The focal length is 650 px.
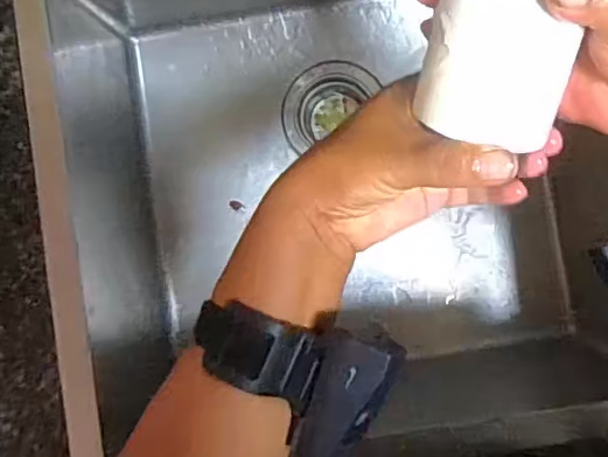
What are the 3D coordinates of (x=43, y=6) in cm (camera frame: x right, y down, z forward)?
(-19.8, -17.0, 48.6)

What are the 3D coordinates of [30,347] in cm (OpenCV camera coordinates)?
(-20.0, 8.5, 49.6)

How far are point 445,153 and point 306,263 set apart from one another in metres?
0.089

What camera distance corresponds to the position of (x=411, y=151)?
0.301 m

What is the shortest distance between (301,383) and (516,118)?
6.45 inches

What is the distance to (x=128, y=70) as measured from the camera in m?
0.673

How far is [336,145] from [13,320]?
0.306 m

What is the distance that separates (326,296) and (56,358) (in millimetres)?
256

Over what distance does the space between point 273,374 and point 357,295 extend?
34.8cm

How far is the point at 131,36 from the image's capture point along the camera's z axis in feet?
2.234

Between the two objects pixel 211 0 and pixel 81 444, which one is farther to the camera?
pixel 211 0

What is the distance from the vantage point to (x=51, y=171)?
48.5 cm

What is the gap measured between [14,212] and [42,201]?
0.074ft

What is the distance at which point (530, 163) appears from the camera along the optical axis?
0.324 metres

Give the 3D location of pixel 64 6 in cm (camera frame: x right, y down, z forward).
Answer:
(-19.3, -18.1, 51.6)

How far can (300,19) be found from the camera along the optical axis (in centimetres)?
65.8

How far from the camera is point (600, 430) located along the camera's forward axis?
0.503 meters

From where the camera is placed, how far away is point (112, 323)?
1.705 feet

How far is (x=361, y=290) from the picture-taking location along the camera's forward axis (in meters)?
0.665
